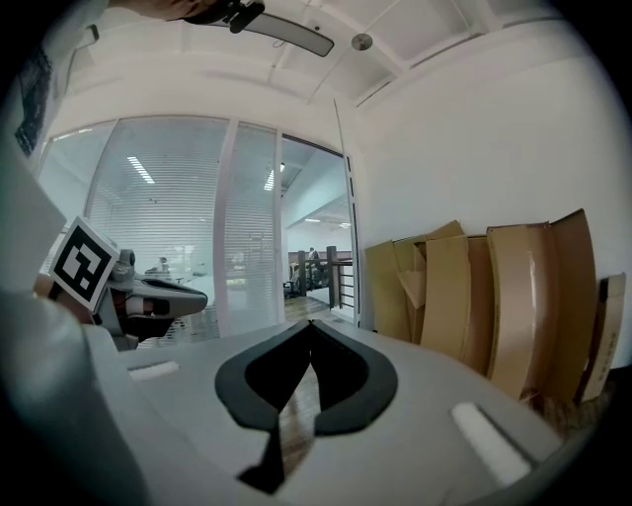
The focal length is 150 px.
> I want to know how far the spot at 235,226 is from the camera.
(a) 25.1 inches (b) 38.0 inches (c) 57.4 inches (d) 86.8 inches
(b)
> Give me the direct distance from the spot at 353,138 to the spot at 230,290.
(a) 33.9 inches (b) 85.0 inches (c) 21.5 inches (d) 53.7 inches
(b)
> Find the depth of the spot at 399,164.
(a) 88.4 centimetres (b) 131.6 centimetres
(b)
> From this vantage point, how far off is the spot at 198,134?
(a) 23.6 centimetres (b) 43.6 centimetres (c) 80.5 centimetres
(c)
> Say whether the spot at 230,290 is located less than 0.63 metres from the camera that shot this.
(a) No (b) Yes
(a)
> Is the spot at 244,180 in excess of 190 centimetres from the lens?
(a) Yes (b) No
(b)
